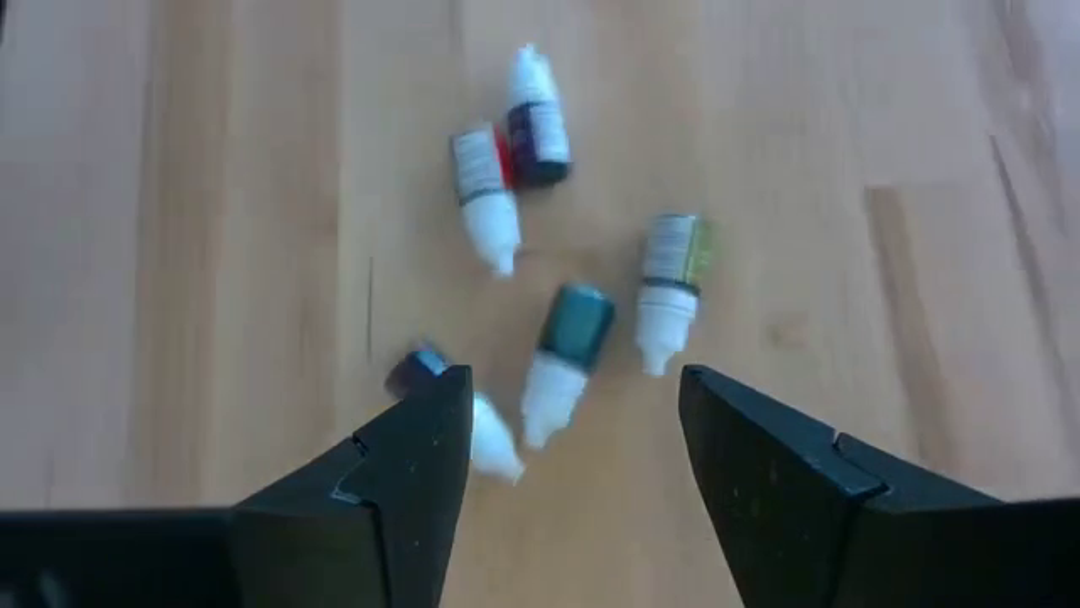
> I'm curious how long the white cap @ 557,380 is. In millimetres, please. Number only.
26
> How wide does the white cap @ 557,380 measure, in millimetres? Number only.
15
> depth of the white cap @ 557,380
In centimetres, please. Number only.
15.7
